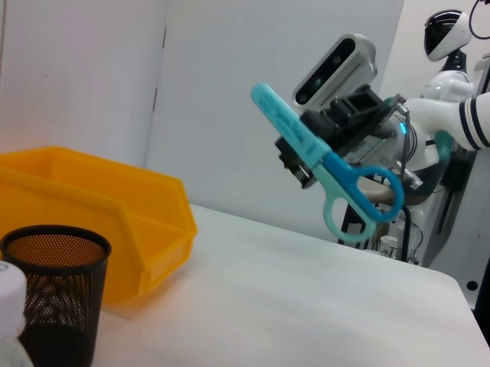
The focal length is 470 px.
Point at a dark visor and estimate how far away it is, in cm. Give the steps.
Position in the image: (439, 30)
Edges: (428, 20), (446, 34)
Apparent size = sqrt((446 - 428)^2 + (34 - 20)^2) = 23 px
Physical size ≈ 10.1 cm
Depth = focal length * physical size / apparent size = 470 * 10.1 / 23 = 206.4 cm
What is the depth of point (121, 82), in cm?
76.0
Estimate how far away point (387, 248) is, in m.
2.108
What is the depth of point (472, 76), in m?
2.051
